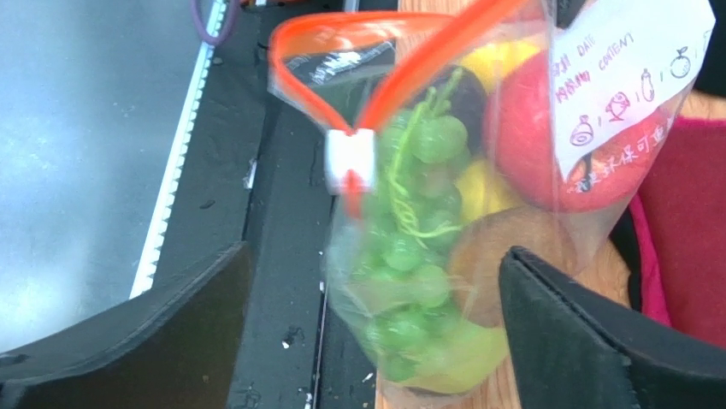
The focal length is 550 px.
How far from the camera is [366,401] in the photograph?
34.3 centimetres

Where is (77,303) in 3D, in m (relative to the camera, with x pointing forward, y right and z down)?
(0.371, -0.191, 0.066)

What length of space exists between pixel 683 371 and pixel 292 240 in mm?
338

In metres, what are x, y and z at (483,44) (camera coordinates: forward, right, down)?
(0.177, 0.039, -0.052)

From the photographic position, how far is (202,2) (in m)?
0.502

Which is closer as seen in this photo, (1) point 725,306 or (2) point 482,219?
(2) point 482,219

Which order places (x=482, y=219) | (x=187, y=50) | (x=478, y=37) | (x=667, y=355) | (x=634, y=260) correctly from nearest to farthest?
1. (x=667, y=355)
2. (x=478, y=37)
3. (x=482, y=219)
4. (x=634, y=260)
5. (x=187, y=50)

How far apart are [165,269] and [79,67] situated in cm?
21.4

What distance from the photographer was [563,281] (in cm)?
11.4

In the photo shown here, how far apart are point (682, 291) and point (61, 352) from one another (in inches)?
13.66

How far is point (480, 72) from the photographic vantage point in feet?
0.594

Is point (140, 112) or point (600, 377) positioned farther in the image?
point (140, 112)

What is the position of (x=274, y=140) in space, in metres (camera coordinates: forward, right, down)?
(0.430, -0.069, -0.050)

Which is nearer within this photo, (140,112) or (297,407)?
(297,407)

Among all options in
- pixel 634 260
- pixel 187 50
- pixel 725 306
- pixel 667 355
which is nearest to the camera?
pixel 667 355

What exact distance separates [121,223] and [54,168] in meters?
0.078

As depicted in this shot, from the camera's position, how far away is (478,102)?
0.608 feet

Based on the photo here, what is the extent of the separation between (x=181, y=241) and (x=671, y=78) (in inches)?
12.35

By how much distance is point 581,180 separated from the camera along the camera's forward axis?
228 mm

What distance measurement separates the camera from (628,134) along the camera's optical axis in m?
0.225

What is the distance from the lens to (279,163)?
0.421 m

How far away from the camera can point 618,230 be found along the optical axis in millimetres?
381
